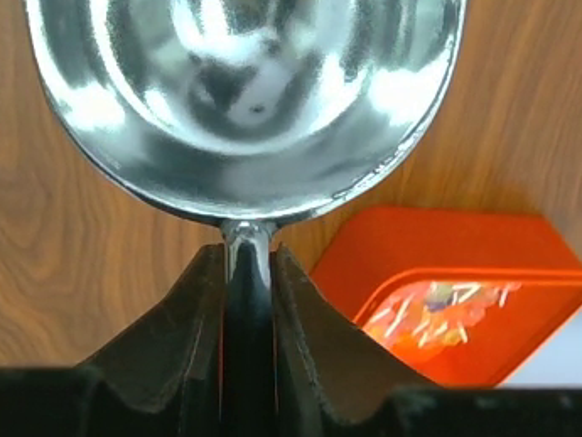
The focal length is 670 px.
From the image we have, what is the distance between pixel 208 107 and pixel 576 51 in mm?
335

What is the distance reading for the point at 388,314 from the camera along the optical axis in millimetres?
495

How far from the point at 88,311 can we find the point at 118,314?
0.067 feet

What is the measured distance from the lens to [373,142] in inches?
3.89

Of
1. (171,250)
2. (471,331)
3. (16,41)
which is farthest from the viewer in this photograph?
(471,331)

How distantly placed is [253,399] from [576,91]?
0.360 m

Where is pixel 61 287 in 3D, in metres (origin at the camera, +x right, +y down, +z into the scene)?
(-0.132, 0.040, 0.378)

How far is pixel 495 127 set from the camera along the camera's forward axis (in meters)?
0.396

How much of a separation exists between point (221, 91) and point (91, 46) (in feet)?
0.064

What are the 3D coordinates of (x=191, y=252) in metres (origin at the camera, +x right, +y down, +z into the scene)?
(-0.059, 0.020, 0.391)

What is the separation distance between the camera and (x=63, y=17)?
0.091 metres

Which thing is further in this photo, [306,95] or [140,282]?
[140,282]

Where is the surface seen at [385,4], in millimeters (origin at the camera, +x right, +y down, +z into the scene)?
(13, -30, 93)

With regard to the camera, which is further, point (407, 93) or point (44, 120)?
point (44, 120)

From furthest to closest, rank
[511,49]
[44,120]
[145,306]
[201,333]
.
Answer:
[145,306], [511,49], [44,120], [201,333]

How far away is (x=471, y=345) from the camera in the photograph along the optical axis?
0.567 meters

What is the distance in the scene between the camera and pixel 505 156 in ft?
1.381

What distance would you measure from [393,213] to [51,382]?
1.282 ft

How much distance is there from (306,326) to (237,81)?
3.5 centimetres

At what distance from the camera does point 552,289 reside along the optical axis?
0.501m

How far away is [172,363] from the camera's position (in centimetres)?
7.7

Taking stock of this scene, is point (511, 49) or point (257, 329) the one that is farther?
point (511, 49)

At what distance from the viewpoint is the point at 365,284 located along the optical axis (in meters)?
0.395
